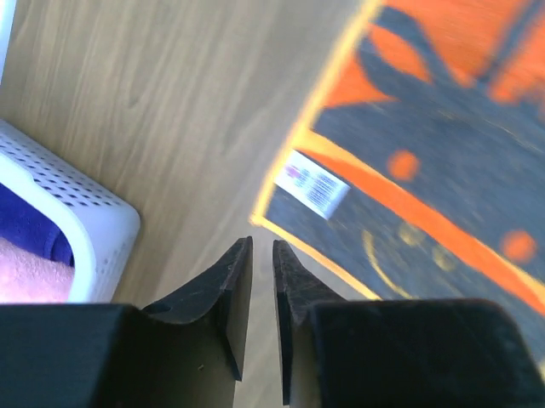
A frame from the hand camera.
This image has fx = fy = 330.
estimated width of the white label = 3.0 cm
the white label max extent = 5.0 cm
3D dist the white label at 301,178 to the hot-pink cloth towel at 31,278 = 23.3 cm
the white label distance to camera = 25.6 cm
